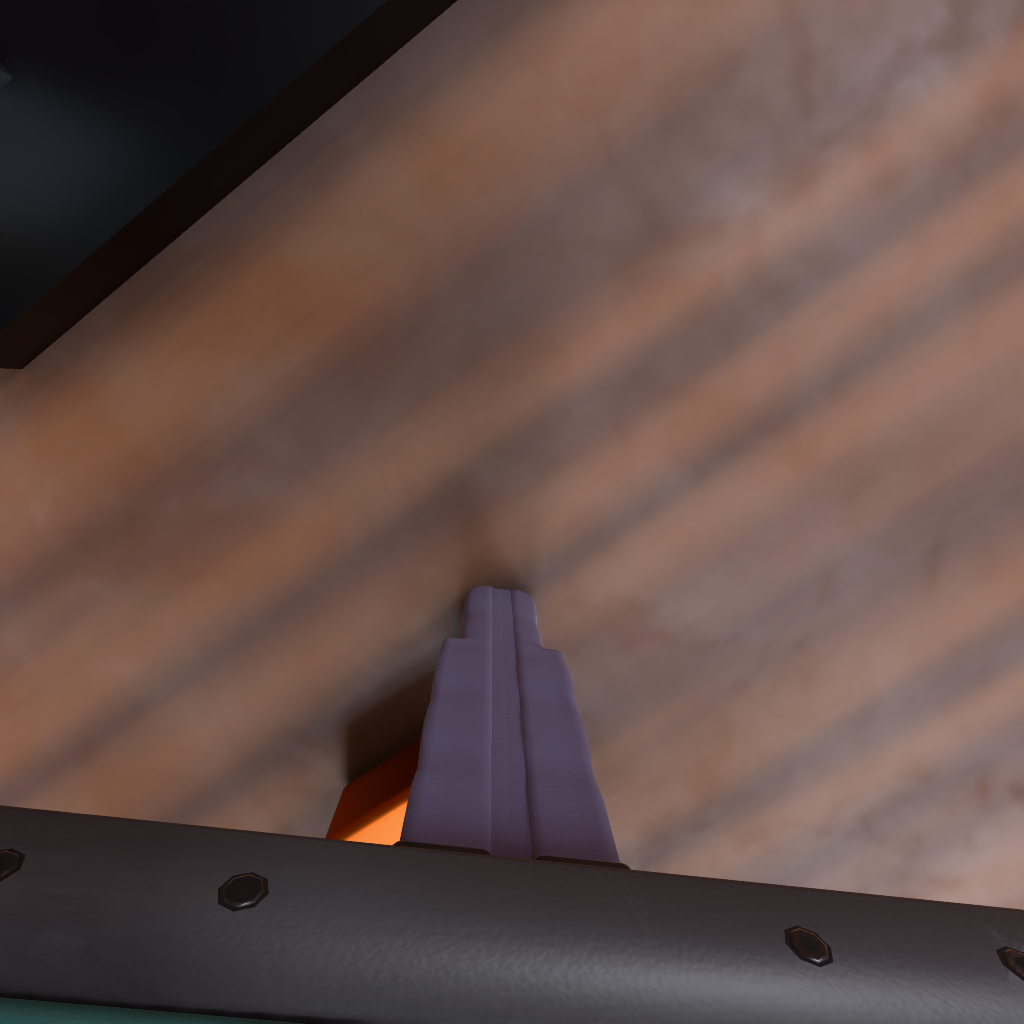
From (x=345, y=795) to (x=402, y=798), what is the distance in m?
0.033

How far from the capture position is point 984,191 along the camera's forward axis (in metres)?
0.183

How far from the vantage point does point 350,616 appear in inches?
8.00

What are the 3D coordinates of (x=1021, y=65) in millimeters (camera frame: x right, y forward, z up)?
(144, 176, 126)

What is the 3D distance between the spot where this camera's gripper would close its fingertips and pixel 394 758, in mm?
57

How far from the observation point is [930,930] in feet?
0.230

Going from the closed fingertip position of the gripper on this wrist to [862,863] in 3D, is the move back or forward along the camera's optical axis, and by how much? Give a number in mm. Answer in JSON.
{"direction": "forward", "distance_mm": 23}

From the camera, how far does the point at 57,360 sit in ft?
0.605

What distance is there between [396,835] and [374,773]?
0.026 m

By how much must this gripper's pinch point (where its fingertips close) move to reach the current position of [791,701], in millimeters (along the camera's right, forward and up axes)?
(101, 9, -29)

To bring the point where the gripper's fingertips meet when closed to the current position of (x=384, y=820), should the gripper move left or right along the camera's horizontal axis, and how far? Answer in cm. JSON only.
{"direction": "left", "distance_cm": 3.3}

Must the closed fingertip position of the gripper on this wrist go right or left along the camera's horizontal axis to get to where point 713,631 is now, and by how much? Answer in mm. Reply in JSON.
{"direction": "right", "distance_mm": 72}

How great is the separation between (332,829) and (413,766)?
0.030 metres

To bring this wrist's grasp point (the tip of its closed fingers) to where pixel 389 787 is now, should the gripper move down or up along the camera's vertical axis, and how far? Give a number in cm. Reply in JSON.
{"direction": "down", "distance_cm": 4.8}

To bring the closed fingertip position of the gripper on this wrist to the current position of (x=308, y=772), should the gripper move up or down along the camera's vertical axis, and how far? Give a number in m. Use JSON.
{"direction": "down", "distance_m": 0.053}

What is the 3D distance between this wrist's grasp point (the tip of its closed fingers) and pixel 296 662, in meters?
0.067

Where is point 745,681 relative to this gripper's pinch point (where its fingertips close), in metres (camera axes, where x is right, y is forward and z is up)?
(0.084, 0.007, -0.021)

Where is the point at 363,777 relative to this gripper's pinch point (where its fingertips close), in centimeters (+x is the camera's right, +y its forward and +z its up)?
(-4.5, 0.4, -5.3)

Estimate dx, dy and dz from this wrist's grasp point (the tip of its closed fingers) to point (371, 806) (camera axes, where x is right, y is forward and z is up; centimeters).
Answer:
(-3.7, -1.7, -5.2)

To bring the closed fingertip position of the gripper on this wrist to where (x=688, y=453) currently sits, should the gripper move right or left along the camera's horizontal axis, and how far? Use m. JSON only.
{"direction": "right", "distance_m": 0.061}
